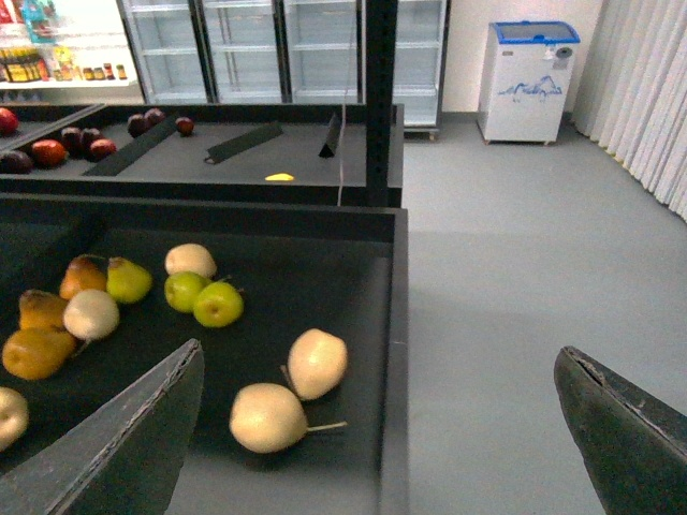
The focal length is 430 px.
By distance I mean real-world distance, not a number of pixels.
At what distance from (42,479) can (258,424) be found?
1.510ft

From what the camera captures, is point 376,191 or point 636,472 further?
point 376,191

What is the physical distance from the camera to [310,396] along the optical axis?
1.843ft

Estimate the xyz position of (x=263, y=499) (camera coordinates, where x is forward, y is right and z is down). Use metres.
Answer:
(0.470, -0.089, 0.262)

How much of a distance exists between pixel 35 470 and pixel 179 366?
1.12 inches

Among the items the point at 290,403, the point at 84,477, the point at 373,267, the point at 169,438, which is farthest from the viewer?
the point at 373,267

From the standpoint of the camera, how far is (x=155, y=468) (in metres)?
0.079

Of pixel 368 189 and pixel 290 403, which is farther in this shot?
pixel 368 189

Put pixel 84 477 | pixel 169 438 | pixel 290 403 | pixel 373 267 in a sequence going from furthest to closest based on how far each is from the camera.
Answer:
pixel 373 267 → pixel 290 403 → pixel 169 438 → pixel 84 477

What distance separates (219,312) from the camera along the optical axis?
0.687 meters

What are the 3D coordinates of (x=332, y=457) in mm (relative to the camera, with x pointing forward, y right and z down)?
(509, -14, 233)

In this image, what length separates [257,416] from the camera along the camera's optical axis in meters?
0.495

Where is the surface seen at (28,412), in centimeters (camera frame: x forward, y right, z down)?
(56.4, -42.0, 20.0)

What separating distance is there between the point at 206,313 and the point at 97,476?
649mm

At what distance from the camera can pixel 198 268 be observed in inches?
29.84

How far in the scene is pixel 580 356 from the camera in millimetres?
92

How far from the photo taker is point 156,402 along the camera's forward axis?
78mm

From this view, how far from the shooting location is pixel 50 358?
616mm

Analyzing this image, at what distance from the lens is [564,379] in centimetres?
9.6

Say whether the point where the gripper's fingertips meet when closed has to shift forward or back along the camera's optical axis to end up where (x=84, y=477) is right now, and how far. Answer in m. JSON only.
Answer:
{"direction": "back", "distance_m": 0.039}

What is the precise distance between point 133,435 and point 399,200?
0.905m

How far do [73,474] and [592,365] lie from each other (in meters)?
0.095

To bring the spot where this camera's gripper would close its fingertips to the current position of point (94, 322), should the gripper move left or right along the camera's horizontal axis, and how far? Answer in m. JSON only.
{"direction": "left", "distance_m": 0.396}

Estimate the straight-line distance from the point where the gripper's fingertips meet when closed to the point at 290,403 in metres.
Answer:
0.447

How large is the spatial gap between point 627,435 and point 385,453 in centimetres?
40.9

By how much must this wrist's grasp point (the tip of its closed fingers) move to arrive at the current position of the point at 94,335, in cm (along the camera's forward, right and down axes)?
(56.3, -39.7, 9.1)
